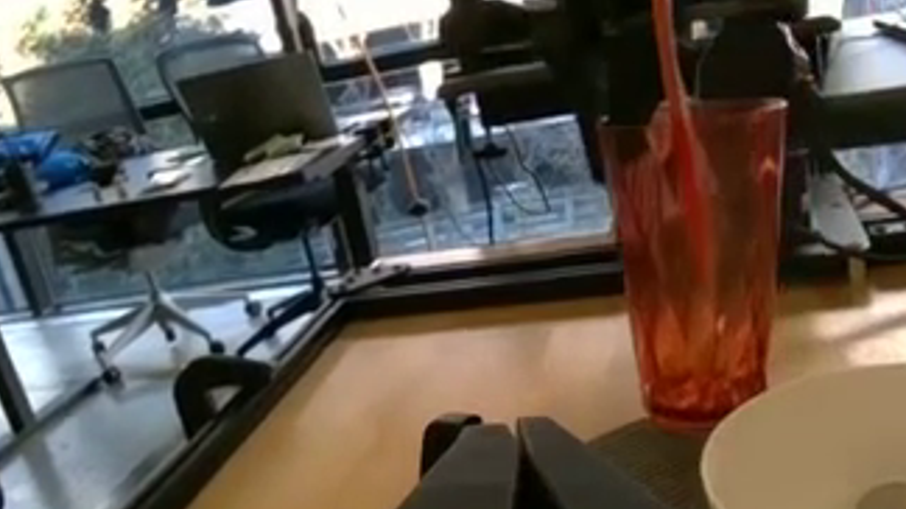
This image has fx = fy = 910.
Before I do anything, I need to know how wide the cup is.

roughly 77 mm

Please tell me the depth of the cup as seen from the camera.

roughly 464 mm

